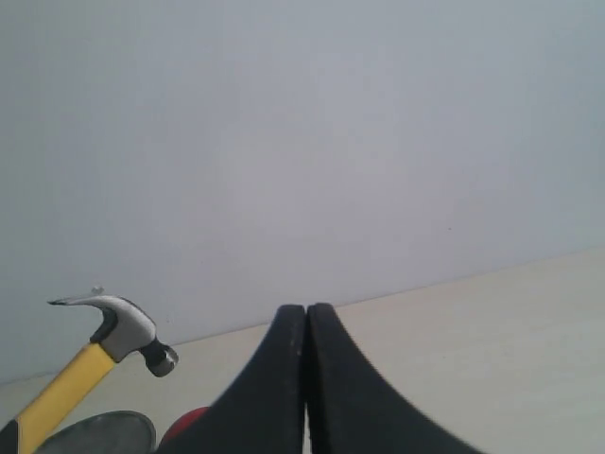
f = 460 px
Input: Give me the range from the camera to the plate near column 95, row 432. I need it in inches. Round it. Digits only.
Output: 20
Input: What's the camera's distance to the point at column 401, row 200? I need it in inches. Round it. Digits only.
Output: 23
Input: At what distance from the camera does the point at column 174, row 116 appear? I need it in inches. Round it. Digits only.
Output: 21
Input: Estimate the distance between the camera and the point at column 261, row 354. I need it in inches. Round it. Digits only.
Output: 4
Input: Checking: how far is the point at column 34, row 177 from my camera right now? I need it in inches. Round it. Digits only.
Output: 22
